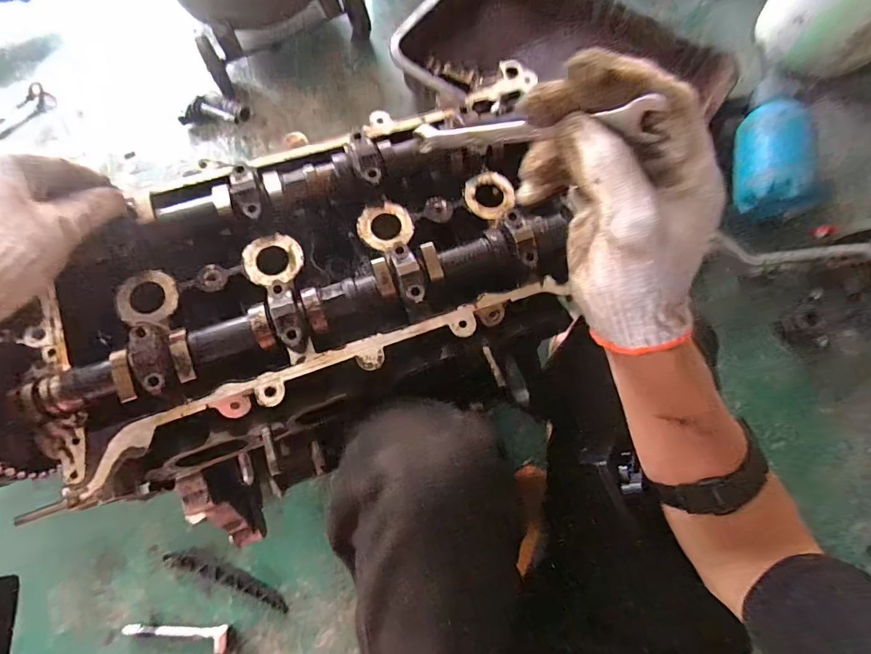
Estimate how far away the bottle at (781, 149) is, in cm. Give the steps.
Opposite edges: (773, 77), (772, 219)
Real span ≈ 26.4 cm
Apparent span = √((773 - 772)² + (219 - 77)²) = 142 px
Focal length ≈ 430 px
Distance = focal length × real span / apparent span = 430 × 26.4 / 142 = 79.9 cm
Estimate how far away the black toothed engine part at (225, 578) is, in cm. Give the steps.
Opposite edges: (163, 554), (288, 606)
Real span ≈ 22.9 cm
Apparent span = √((288 - 163)² + (606 - 554)²) = 135 px
Distance = focal length × real span / apparent span = 430 × 22.9 / 135 = 72.9 cm
